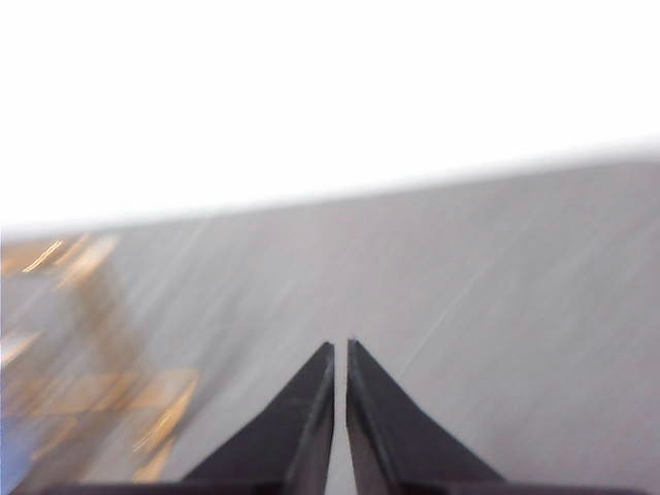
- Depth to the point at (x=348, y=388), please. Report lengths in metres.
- The point at (x=348, y=388) lies at roughly 0.111 metres from the camera.
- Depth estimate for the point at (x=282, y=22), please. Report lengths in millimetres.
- The point at (x=282, y=22) appears at a camera distance of 631 millimetres.
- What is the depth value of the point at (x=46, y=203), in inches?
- The depth of the point at (x=46, y=203) is 31.6 inches.
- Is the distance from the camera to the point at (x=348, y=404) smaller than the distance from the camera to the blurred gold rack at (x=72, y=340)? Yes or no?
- Yes.
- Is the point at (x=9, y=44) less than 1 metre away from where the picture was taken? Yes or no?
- Yes.
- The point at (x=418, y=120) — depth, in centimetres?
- The range from the camera to the point at (x=418, y=120) is 69.3 centimetres.
